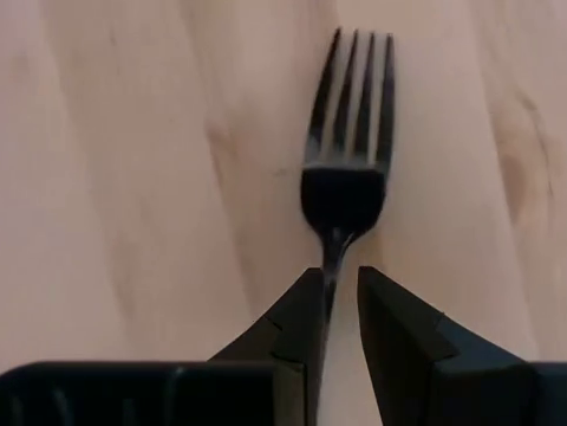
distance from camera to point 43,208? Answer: approximately 14.2 centimeters
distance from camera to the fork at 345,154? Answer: approximately 10.8 centimeters
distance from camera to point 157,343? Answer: approximately 13.9 centimeters
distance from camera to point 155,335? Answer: approximately 13.9 centimeters
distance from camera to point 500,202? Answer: approximately 11.9 centimeters
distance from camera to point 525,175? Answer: approximately 11.7 centimeters
